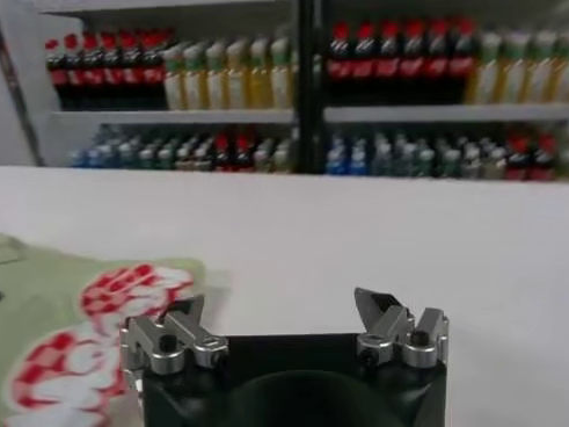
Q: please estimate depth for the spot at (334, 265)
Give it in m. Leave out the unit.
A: 0.398
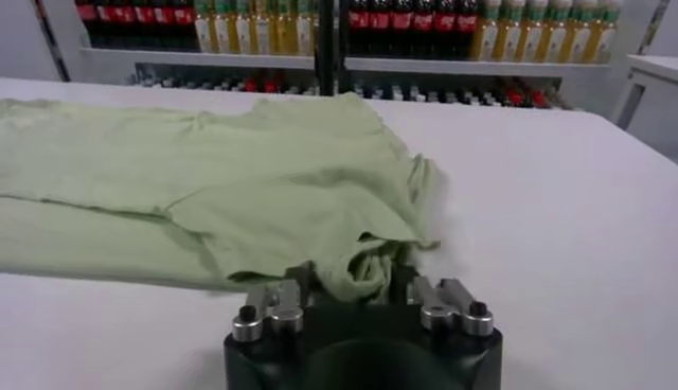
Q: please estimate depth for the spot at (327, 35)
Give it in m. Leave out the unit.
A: 1.129
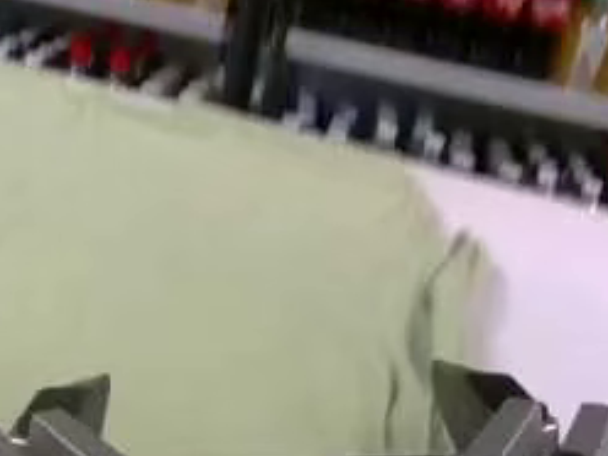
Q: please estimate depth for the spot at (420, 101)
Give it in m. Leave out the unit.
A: 1.610
